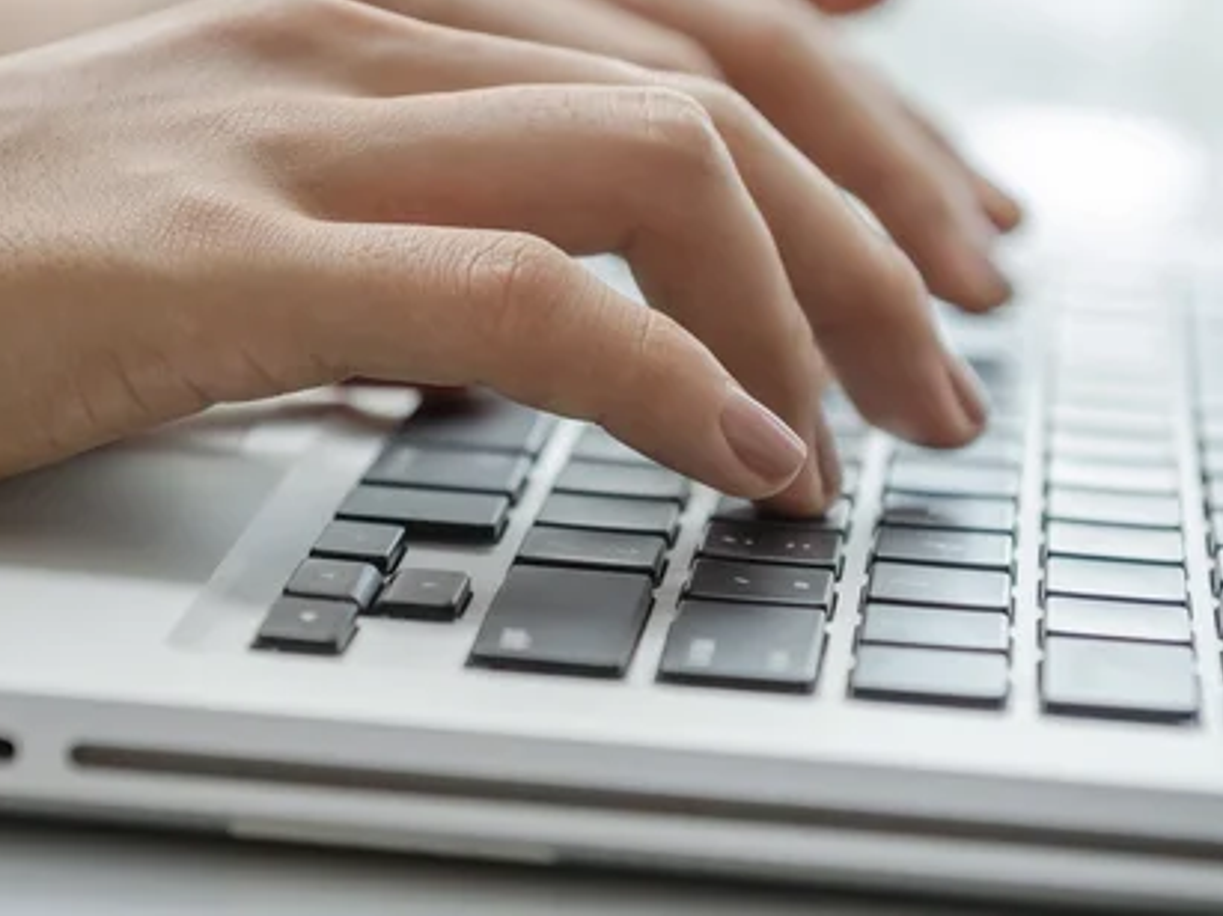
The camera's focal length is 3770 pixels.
what is distance of the black key near <563, 623> to the camera
Answer: 0.360 m.
What's the distance between the black key near <563, 623> and the keyboard near <941, 548>?
Answer: 0.050 m.
Estimate how far from the lens the keyboard near <941, 548> is.
Answer: 0.389 m.
